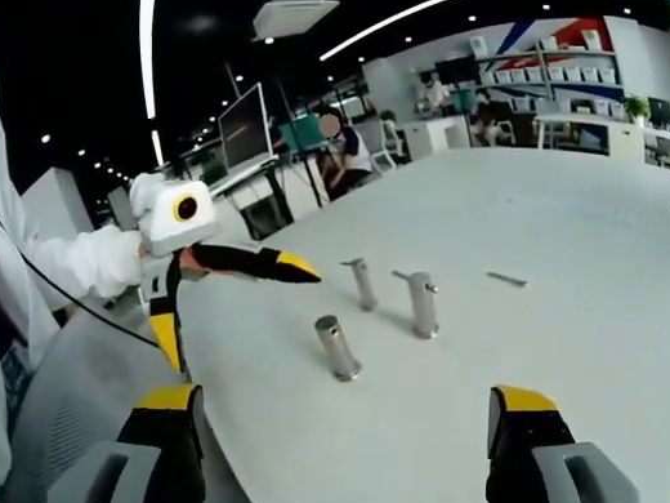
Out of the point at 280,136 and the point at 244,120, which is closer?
the point at 244,120

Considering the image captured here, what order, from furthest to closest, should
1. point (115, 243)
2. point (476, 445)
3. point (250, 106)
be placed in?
point (250, 106) → point (115, 243) → point (476, 445)

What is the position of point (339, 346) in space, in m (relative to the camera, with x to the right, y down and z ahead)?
(0.004, 0.077, 0.215)

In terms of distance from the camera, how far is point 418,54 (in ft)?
14.72

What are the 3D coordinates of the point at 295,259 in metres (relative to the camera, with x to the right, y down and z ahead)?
(-0.039, 0.008, 0.272)

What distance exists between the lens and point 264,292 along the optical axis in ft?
1.41

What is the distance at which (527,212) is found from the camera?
1.286 ft

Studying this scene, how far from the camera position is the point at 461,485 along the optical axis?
11.2cm

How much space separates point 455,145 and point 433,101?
94.3 cm

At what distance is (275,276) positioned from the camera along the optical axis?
269 mm

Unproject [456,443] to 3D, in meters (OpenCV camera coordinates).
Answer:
(0.086, 0.131, 0.142)

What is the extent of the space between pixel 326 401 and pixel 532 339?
0.20 meters

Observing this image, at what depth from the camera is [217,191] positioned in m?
0.66

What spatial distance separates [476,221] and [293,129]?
71.14 inches

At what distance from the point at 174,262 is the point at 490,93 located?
225.03 inches

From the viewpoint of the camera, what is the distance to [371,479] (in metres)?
0.14

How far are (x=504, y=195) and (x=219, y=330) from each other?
1.906 ft

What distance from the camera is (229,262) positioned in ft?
0.89

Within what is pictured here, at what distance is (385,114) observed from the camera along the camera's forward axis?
4.15 metres

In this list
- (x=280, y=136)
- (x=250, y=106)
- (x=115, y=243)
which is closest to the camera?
(x=115, y=243)

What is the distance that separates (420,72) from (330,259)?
595.5 cm

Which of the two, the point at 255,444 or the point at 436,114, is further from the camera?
the point at 436,114
